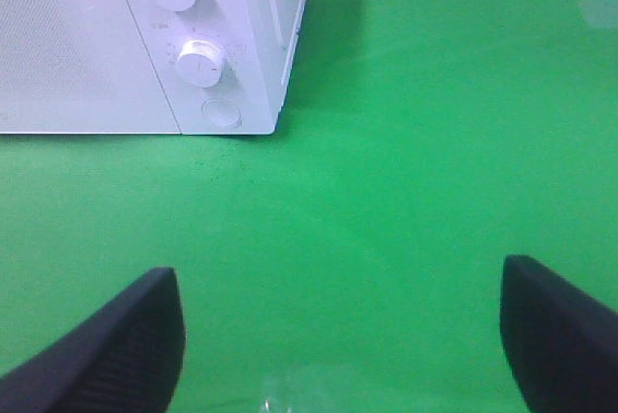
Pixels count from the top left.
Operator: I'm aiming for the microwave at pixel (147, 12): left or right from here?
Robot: Left
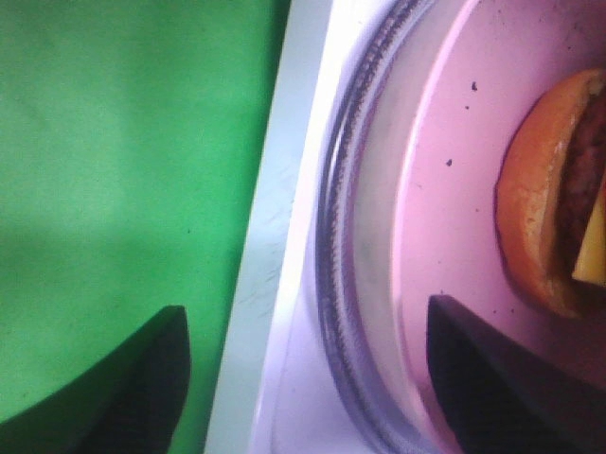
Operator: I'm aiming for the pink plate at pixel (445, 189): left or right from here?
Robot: Right
